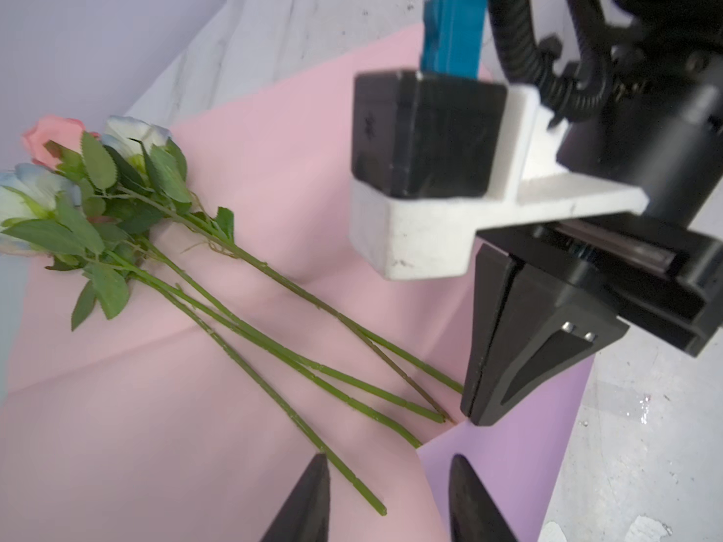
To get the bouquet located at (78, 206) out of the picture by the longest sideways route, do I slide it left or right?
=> right
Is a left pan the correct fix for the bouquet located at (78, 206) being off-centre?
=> yes
